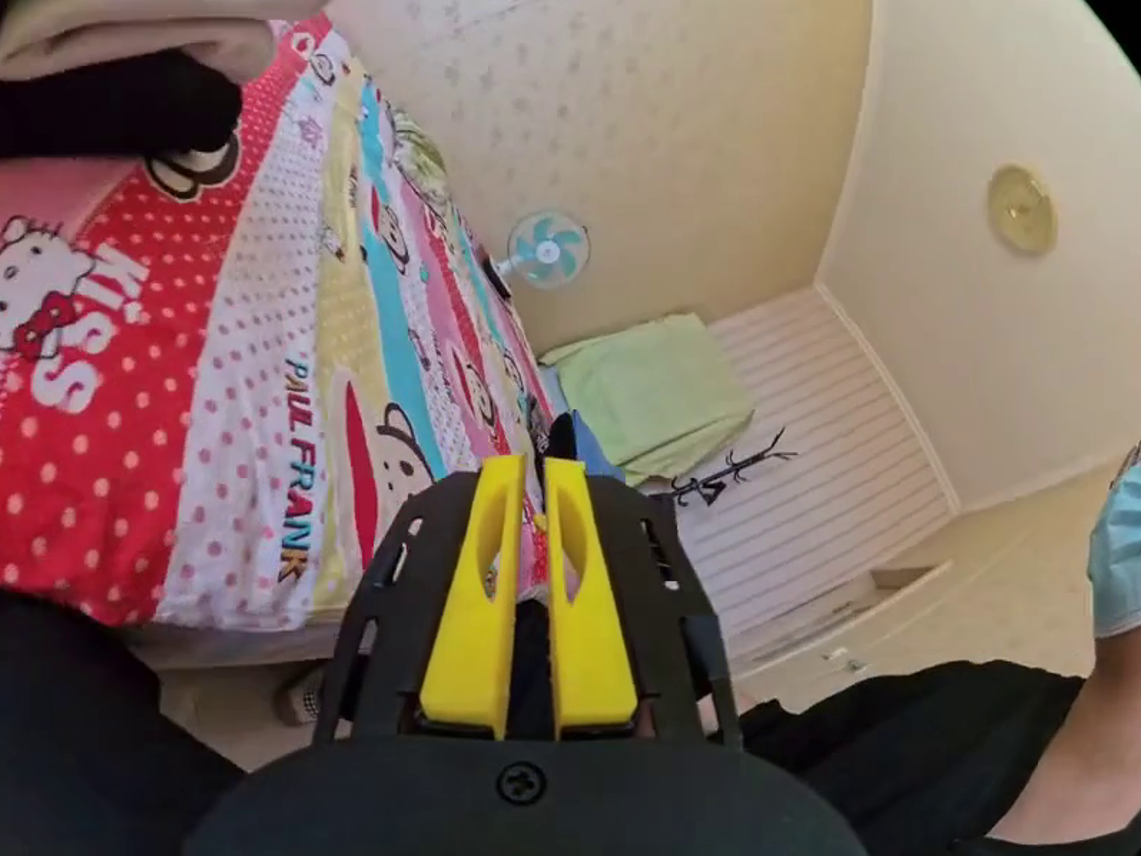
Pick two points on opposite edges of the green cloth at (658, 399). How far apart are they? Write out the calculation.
Real size: about 103.4 cm
Opposite edges: (618, 334), (698, 464)
Size in pixels = sqrt((698 - 618)^2 + (464 - 334)^2) = 153 px
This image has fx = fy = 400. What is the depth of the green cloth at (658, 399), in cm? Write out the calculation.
Depth = focal length * real size / size in pixels = 400 * 103.4 / 153 = 270.3 cm
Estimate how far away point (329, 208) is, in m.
0.469
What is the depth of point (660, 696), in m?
0.062
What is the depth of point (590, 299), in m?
2.365
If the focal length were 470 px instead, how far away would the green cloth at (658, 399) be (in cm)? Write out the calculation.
Depth = focal length * real size / size in pixels = 470 * 103.4 / 153 = 317.6 cm
